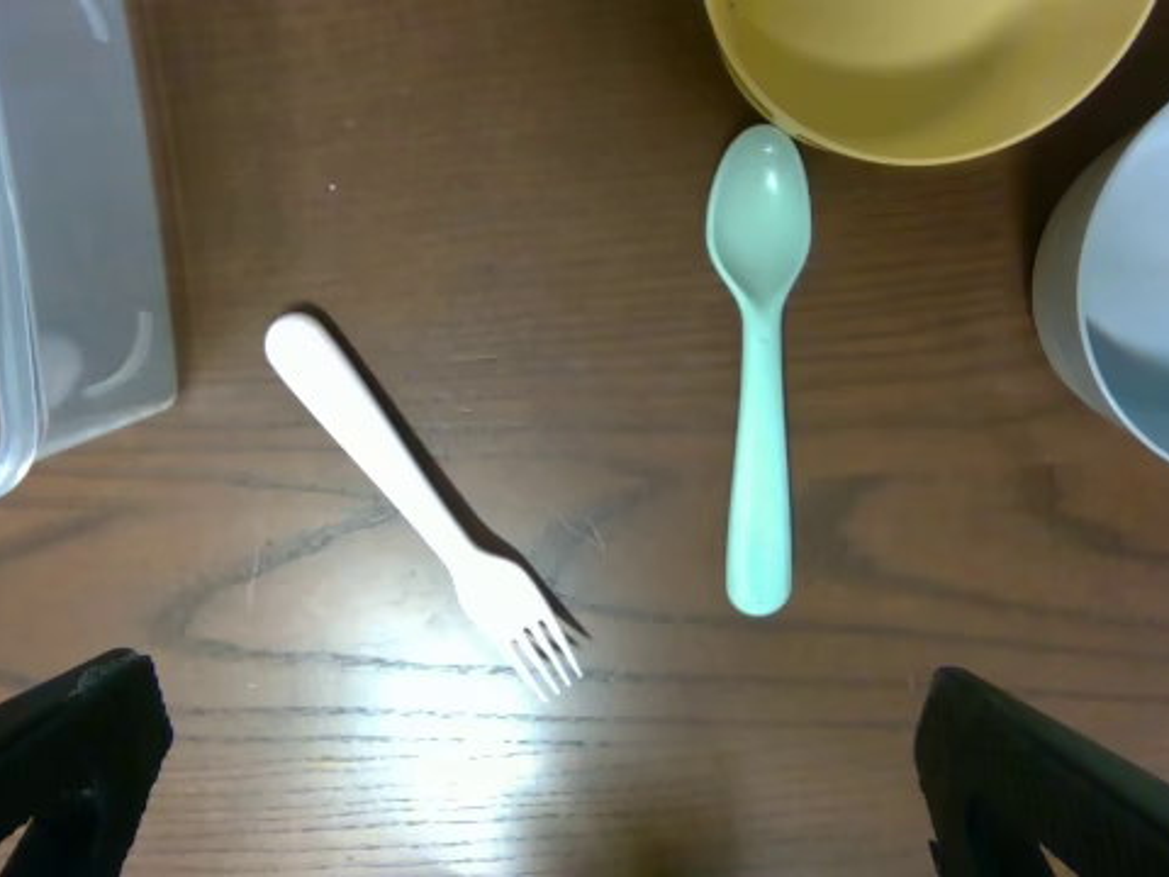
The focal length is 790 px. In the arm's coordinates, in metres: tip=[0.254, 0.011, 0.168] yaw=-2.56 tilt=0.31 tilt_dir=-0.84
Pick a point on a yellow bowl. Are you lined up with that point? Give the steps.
Yellow bowl: at (902, 81)
Going straight down, the gripper lands at: (557, 473)
Offset right in the image ≈ 0.108 m
Offset up in the image ≈ 0.128 m
Image right, in the arm's axes = (cos(yaw), sin(yaw)) = (cos(-2.56), sin(-2.56)) = (-0.836, -0.549)
Image up, in the arm's axes = (-sin(yaw), cos(yaw)) = (0.549, -0.836)
Move = offset right × image right + offset up × image up = 0.108 × (-0.836, -0.549) + 0.128 × (0.549, -0.836) = (-0.020, -0.166) m
Goal = tip + move = (0.254, 0.011) + (-0.020, -0.166) = (0.234, -0.155) m
Distance to move = √((-0.020)² + (-0.166)²) = 0.167 m
Lined up (within 0.02 m)? 0.167 ≥ 0.02, so no
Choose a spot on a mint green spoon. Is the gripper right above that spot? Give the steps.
Mint green spoon: at (761, 203)
Going straight down, the gripper lands at: (557, 473)
Offset right in the image ≈ 0.065 m
Offset up in the image ≈ 0.089 m
Image right, in the arm's axes = (cos(yaw), sin(yaw)) = (cos(-2.56), sin(-2.56)) = (-0.836, -0.549)
Image up, in the arm's axes = (-sin(yaw), cos(yaw)) = (0.549, -0.836)
Move = offset right × image right + offset up × image up = 0.065 × (-0.836, -0.549) + 0.089 × (0.549, -0.836) = (-0.005, -0.110) m
Goal = tip + move = (0.254, 0.011) + (-0.005, -0.110) = (0.249, -0.099) m
Distance to move = √((-0.005)² + (-0.110)²) = 0.110 m
Lined up (within 0.02 m)? 0.110 ≥ 0.02, so no
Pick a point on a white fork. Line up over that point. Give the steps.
White fork: at (505, 607)
Going straight down, the gripper lands at: (557, 473)
Offset right in the image ≈ -0.018 m
Offset up in the image ≈ -0.048 m
Image right, in the arm's axes = (cos(yaw), sin(yaw)) = (cos(-2.56), sin(-2.56)) = (-0.836, -0.549)
Image up, in the arm's axes = (-sin(yaw), cos(yaw)) = (0.549, -0.836)
Move = offset right × image right + offset up × image up = -0.018 × (-0.836, -0.549) + (-0.048) × (0.549, -0.836) = (-0.011, 0.050) m
Goal = tip + move = (0.254, 0.011) + (-0.011, 0.050) = (0.243, 0.061) m
Distance to move = √((-0.011)² + 0.050²) = 0.051 m
Lined up to begin with (within 0.02 m)? 0.051 ≥ 0.02, so no
